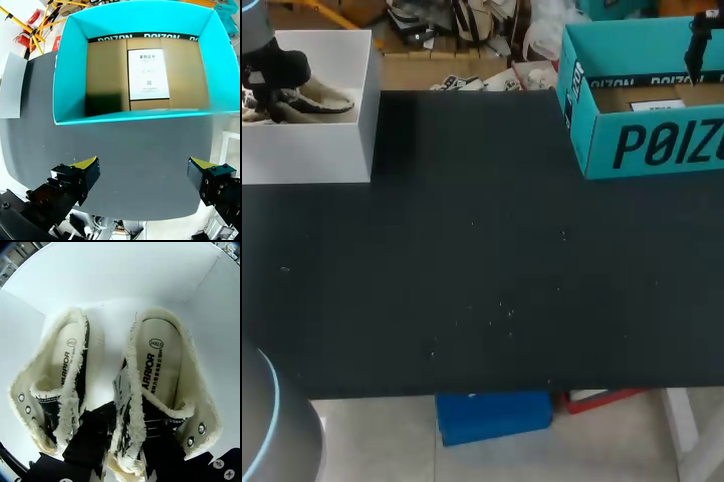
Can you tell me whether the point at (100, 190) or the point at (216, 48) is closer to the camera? the point at (216, 48)
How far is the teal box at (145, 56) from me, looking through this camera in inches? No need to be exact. 13 in
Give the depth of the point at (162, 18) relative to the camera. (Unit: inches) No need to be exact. 9 in
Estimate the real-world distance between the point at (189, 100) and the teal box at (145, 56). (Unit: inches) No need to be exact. 8 in
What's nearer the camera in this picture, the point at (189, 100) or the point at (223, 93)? the point at (223, 93)
